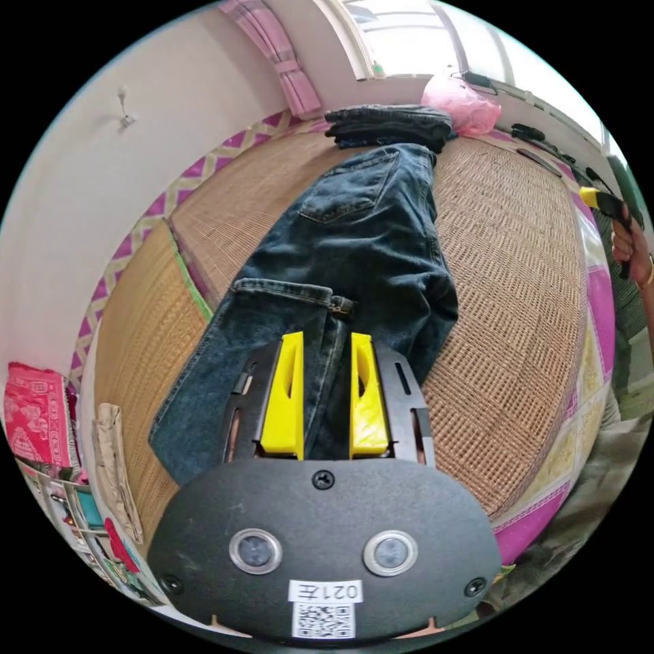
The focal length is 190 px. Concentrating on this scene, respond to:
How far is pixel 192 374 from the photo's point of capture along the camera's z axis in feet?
0.777

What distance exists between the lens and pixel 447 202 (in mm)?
260

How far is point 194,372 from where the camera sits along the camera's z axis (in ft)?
0.779

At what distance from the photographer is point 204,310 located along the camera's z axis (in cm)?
29.8

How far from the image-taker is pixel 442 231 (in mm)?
240

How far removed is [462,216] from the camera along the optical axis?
0.788ft

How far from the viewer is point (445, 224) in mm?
243

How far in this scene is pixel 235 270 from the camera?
1.069 ft

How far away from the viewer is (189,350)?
26.6 cm
